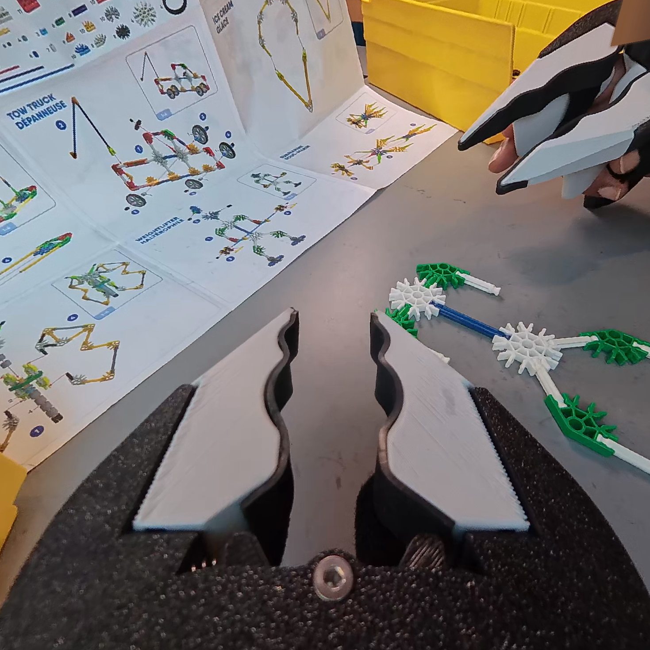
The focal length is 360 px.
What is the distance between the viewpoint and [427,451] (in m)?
0.074

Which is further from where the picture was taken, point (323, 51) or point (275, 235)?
point (323, 51)

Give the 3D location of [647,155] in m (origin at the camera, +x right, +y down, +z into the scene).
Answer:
(0.187, -0.097, 0.206)

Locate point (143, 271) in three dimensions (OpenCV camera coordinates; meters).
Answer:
(-0.143, -0.040, 0.293)

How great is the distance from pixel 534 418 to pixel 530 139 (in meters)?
0.190

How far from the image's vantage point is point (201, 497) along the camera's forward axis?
0.216ft

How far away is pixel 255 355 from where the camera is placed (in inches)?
4.23

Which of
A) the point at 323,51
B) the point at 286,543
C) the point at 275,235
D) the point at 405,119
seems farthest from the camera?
the point at 405,119

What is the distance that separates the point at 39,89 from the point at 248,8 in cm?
19.9

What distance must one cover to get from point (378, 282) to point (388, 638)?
0.780 feet

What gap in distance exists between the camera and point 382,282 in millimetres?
267

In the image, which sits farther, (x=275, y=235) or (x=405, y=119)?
(x=405, y=119)

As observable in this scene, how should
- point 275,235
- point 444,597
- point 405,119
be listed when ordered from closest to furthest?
1. point 444,597
2. point 275,235
3. point 405,119

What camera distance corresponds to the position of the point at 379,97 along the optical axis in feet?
1.591

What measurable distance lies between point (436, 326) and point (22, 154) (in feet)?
1.158

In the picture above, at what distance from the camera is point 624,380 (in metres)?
0.194

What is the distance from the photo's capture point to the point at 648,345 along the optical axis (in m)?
0.201

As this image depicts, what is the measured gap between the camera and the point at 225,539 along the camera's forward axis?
6.1 cm

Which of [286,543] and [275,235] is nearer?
[286,543]

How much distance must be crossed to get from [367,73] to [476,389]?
0.665 metres

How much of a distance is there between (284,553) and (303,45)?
477 millimetres

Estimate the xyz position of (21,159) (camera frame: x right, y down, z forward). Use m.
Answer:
(-0.244, -0.132, 0.311)

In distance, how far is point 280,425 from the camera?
0.304 ft
